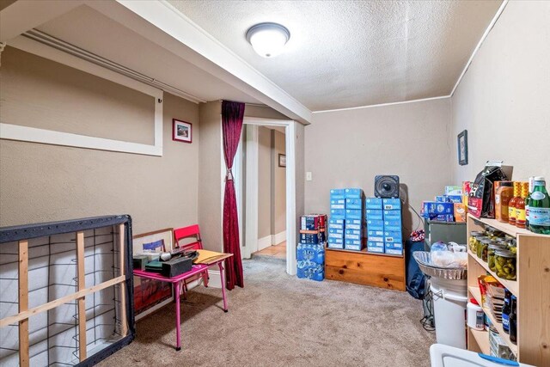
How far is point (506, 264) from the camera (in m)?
1.130
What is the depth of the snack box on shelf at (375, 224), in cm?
315.8
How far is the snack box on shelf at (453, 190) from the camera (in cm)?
255.5
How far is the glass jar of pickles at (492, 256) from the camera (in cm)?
125.6
